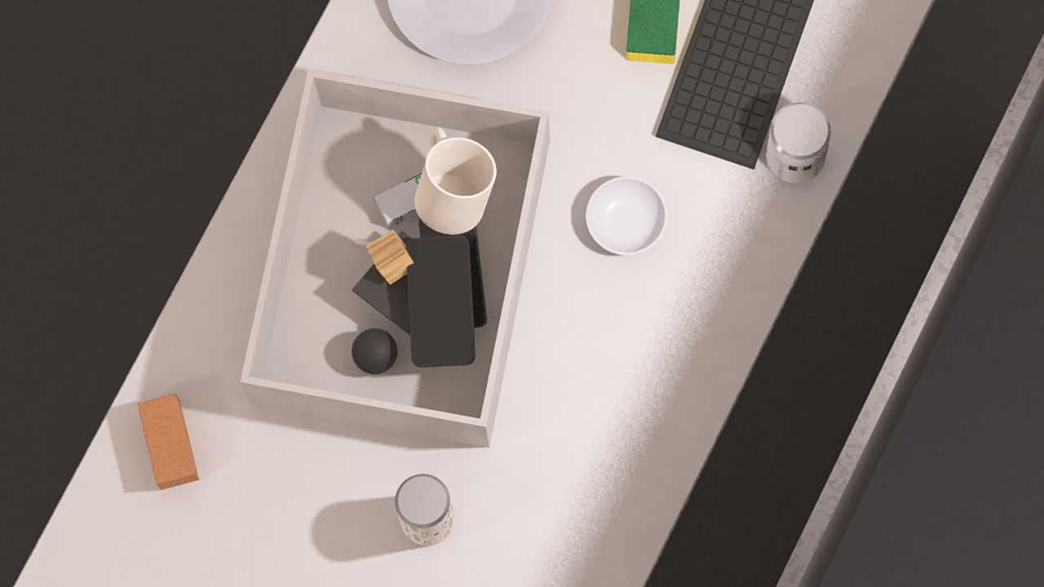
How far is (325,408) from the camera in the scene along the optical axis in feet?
13.103

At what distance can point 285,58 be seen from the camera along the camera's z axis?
5050mm

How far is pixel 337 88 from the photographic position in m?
4.061

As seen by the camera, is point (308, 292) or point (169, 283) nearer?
point (308, 292)

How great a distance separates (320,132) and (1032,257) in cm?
130.6

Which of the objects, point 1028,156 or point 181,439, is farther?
point 1028,156

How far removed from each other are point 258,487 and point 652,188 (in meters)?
0.610

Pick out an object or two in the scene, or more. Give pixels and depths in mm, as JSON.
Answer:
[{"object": "mug", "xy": [454, 183], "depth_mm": 4063}]

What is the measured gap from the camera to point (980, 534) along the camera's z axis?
483.9 centimetres

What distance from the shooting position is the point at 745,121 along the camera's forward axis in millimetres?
4115

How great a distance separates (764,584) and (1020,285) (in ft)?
1.960

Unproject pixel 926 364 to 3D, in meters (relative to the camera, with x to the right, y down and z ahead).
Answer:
(0.603, 0.105, 4.905)

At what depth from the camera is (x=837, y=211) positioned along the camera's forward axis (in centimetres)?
496.7

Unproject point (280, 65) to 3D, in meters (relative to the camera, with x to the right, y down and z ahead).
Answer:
(-0.370, -0.350, 5.047)

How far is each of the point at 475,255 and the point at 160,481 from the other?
1.556 feet

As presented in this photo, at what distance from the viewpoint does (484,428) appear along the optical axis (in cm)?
393.0

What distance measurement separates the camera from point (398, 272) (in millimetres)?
4009
